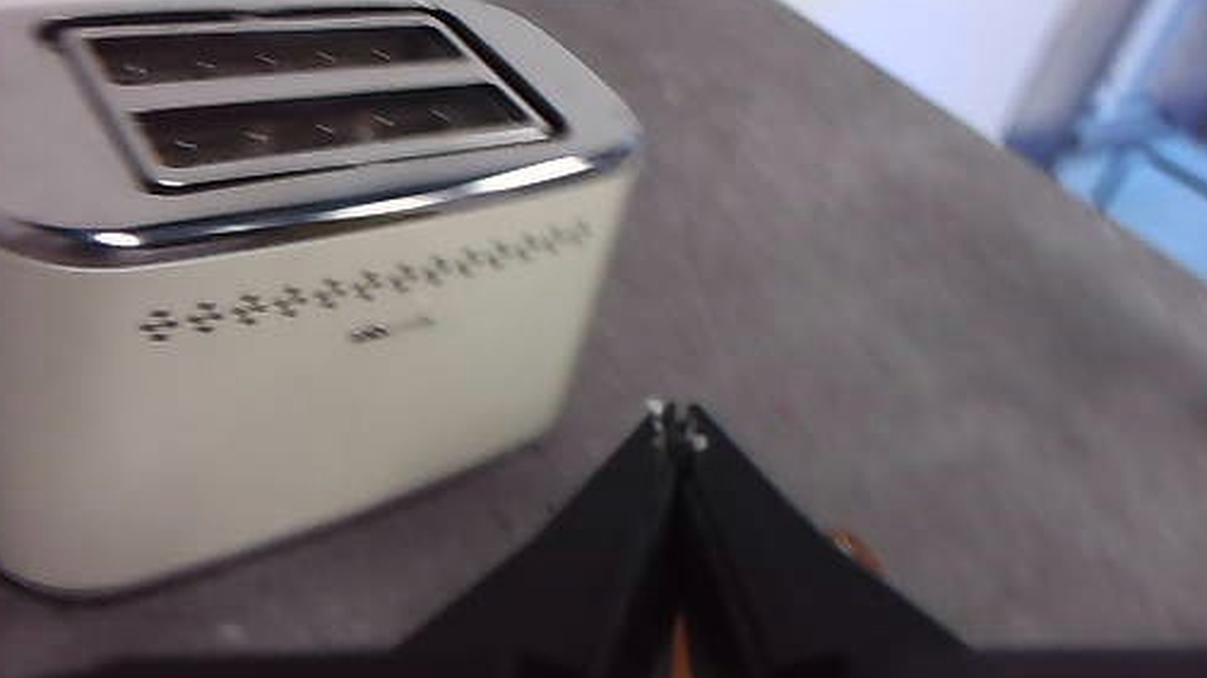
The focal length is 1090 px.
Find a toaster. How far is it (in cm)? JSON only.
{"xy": [253, 270], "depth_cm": 34.3}
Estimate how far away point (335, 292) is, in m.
0.367
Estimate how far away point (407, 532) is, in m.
0.473
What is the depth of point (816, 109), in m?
0.951
